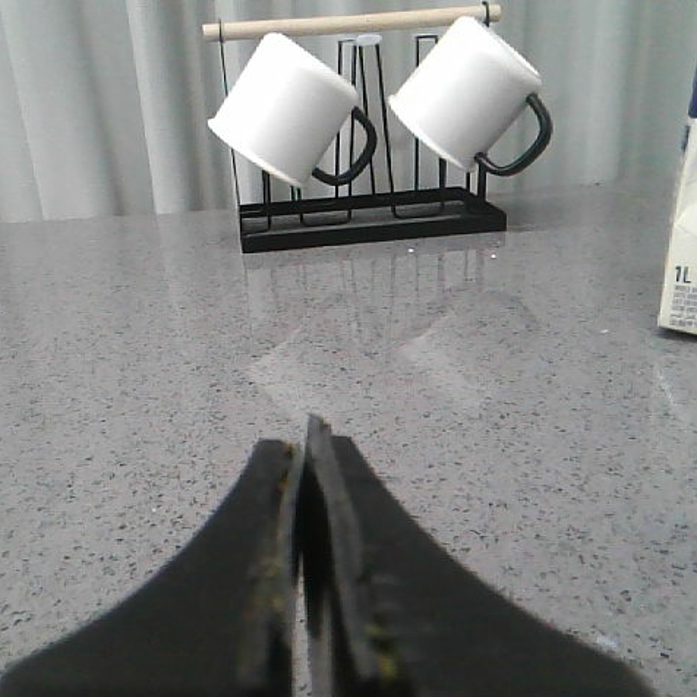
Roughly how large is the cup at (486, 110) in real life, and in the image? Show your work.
Physical size ≈ 11.5 cm
Opposite edges: (425, 58), (538, 155)
Size in the image = sqrt((538 - 425)^2 + (155 - 58)^2) = 149 px
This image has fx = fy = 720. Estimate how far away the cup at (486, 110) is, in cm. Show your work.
Distance from the camera = focal length * physical size / size in the image = 720 * 11.5 / 149 = 55.6 cm
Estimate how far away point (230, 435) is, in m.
0.32
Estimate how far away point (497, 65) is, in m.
0.52
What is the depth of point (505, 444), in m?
0.30
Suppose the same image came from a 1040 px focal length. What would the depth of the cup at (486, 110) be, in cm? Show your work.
Distance from the camera = focal length * physical size / size in the image = 1040 * 11.5 / 149 = 80.3 cm
